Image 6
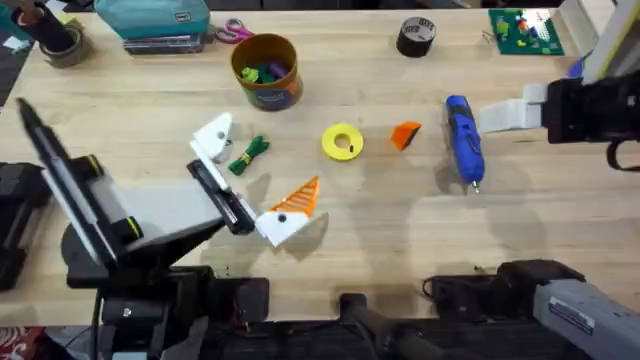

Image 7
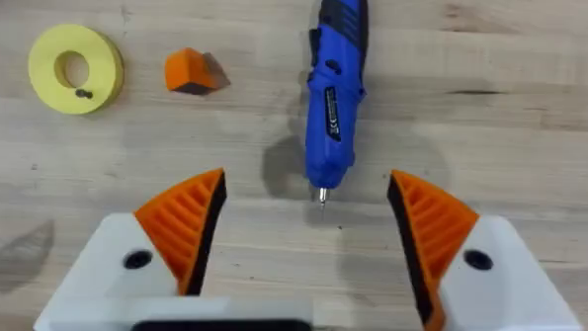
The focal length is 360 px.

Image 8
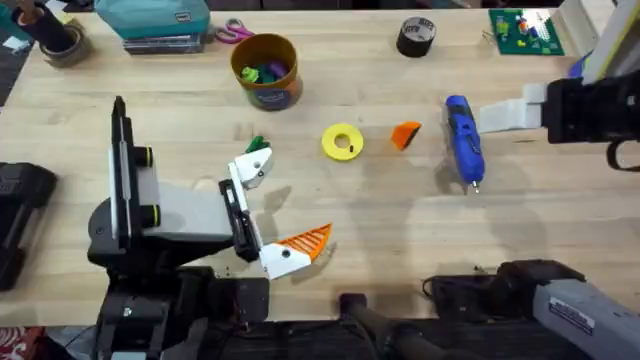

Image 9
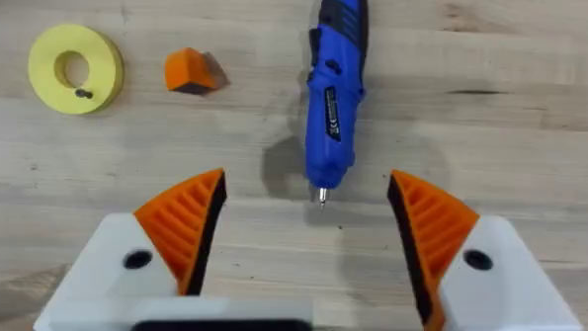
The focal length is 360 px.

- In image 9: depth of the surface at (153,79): 37 cm
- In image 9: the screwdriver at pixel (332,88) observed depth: 33 cm
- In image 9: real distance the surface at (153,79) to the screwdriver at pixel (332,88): 19 cm
